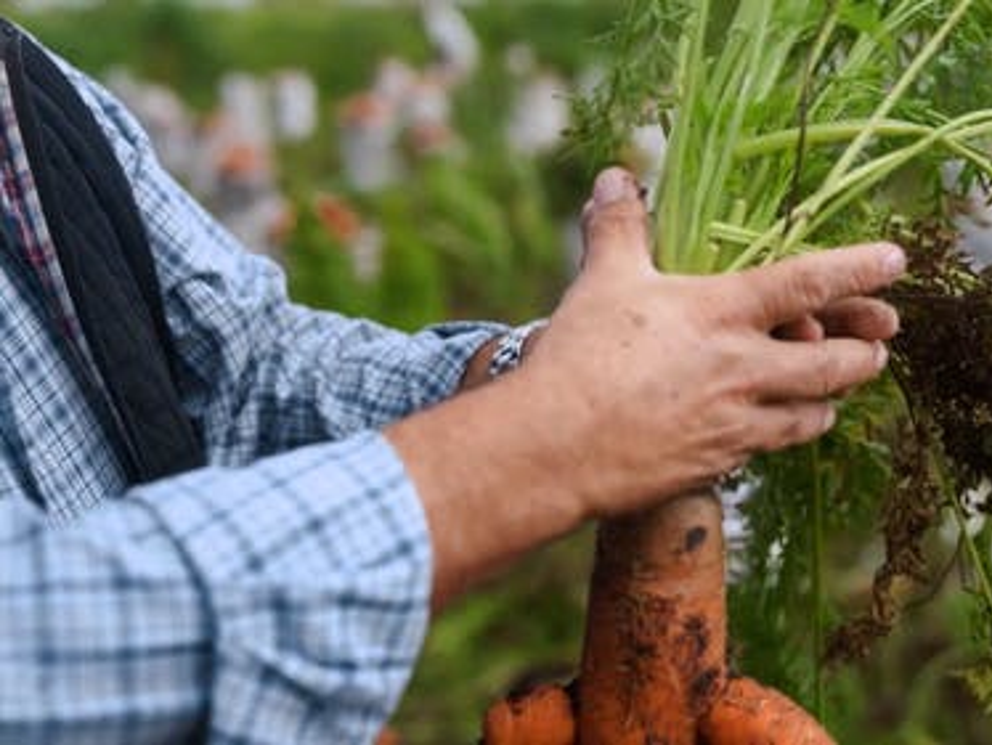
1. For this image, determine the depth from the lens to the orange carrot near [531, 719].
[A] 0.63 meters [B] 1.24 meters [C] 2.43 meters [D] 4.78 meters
[B]
